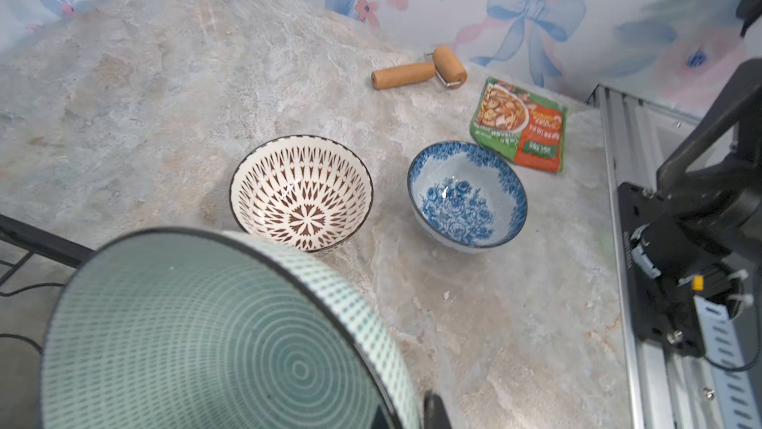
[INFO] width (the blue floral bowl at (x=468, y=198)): 10.9 centimetres
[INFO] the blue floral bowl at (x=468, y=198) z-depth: 37.1 centimetres
